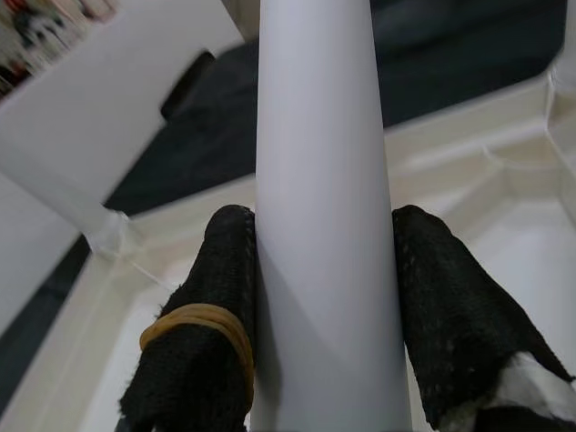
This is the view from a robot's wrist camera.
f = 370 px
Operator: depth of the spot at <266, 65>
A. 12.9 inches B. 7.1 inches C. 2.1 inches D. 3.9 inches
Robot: D.
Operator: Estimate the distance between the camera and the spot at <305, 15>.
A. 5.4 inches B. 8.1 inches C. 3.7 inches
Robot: C.
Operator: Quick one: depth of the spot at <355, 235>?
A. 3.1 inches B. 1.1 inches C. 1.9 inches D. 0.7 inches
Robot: A.
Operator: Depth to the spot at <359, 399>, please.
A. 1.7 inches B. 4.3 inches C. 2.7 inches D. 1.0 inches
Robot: C.
